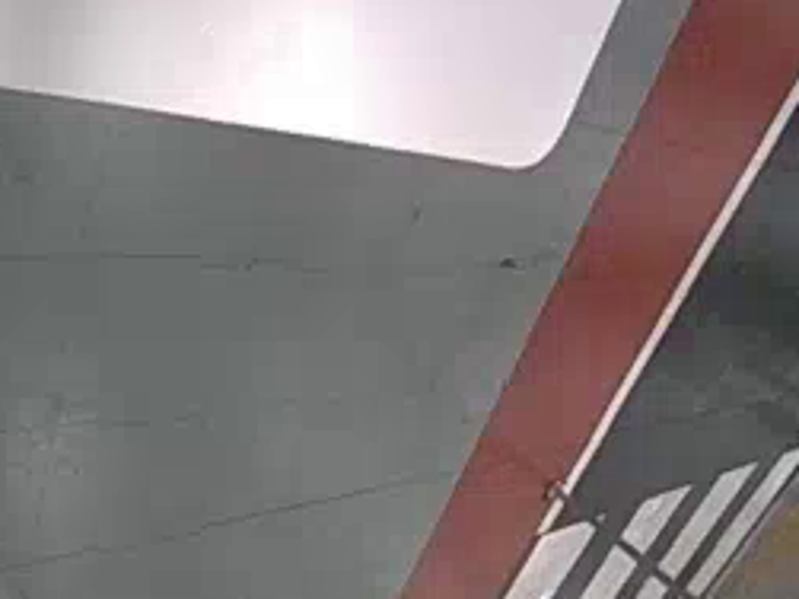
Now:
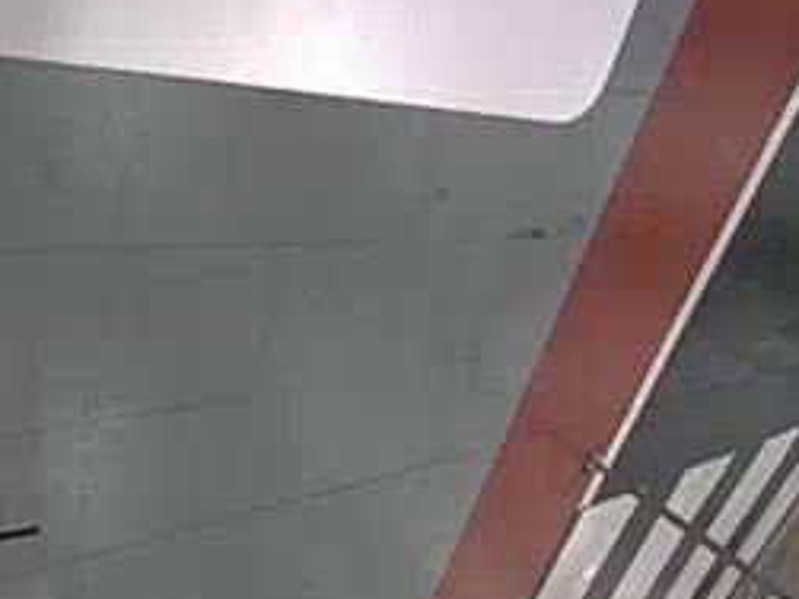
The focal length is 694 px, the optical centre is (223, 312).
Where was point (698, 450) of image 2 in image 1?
[656, 482]
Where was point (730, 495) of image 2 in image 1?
[684, 527]
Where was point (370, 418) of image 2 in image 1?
[335, 436]
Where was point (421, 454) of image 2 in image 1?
[384, 473]
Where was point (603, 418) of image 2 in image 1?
[565, 447]
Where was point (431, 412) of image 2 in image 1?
[395, 433]
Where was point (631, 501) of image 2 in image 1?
[588, 529]
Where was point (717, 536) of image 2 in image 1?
[669, 568]
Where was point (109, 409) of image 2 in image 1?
[72, 415]
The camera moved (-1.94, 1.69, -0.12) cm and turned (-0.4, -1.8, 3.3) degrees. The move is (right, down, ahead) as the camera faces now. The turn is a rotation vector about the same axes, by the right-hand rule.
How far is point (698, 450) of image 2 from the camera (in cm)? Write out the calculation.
Match in image 1: (656, 482)
Lens distortion: small
Corrected for the turn = (656, 482) rotated by (0.4, 1.8, -3.3) degrees = (695, 454)
Disparity in y = 454 - 450 = 4 px, too small to triangulate
Depth by eye ≈ 365.5 cm
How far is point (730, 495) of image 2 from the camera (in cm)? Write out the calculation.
Match in image 1: (684, 527)
Lens distortion: small
Corrected for the turn = (684, 527) rotated by (0.4, 1.8, -3.3) degrees = (727, 498)
Disparity in x = 727 - 730 = -3 px, too small to triangulate
Depth by eye ≈ 436.0 cm
